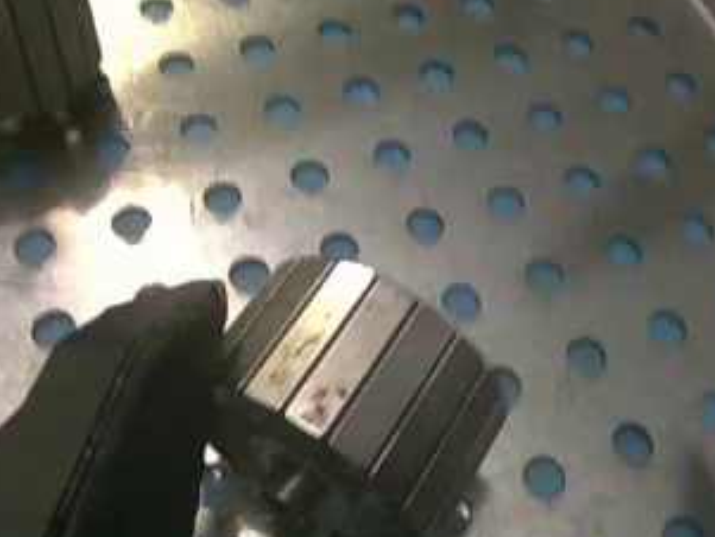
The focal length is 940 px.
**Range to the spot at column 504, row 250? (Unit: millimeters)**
150 millimeters.

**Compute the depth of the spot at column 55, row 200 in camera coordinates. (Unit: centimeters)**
14.9 centimeters.

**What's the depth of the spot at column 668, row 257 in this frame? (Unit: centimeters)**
15.1 centimeters.

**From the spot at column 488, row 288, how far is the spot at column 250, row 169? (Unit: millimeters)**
44 millimeters.

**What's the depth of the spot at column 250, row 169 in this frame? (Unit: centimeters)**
15.5 centimeters.

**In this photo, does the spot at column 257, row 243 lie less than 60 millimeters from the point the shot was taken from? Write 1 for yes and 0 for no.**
0

